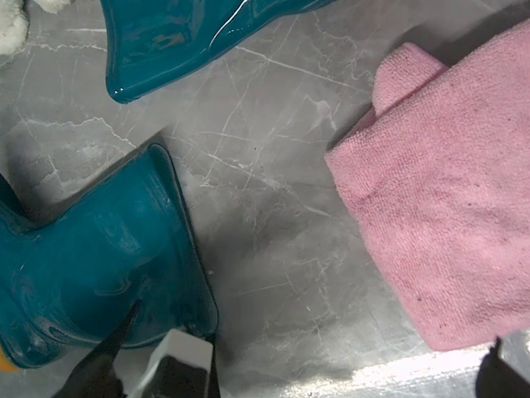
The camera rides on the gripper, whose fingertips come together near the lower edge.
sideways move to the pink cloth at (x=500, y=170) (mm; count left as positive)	-134
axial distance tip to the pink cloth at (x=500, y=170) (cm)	14
